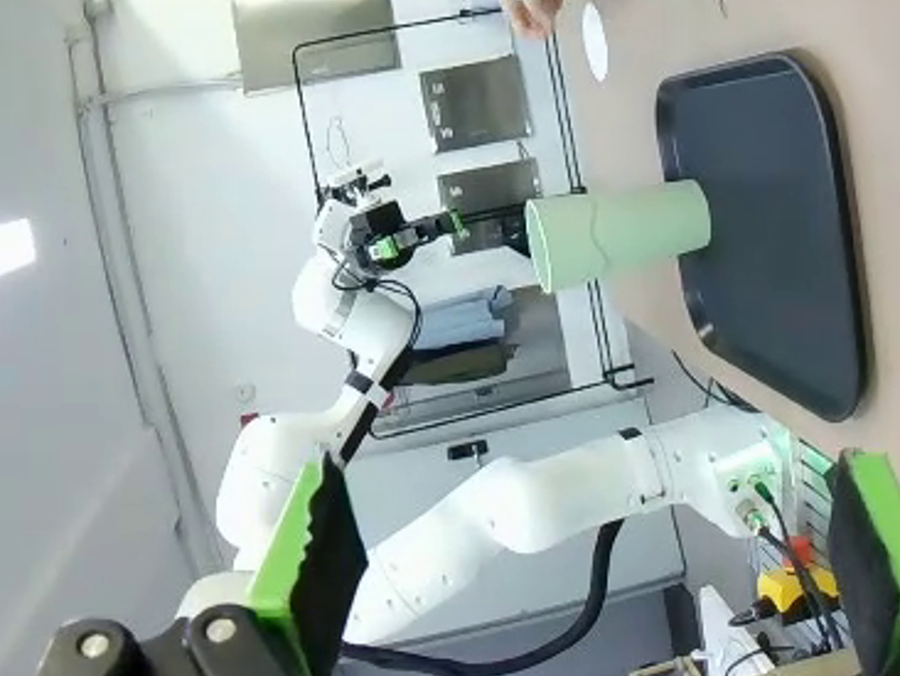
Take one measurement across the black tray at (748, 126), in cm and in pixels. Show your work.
True size ~ 26.4 cm
Opposite edges: (736, 62), (792, 399)
Apparent size = sqrt((792 - 736)**2 + (399 - 62)**2) = 342 px
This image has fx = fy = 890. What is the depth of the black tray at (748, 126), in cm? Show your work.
Depth = focal length * true size / apparent size = 890 * 26.4 / 342 = 68.7 cm
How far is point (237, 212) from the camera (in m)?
4.250
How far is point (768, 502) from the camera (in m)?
1.084
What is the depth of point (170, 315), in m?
4.210
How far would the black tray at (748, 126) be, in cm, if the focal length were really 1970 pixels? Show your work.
Depth = focal length * true size / apparent size = 1970 * 26.4 / 342 = 152.1 cm
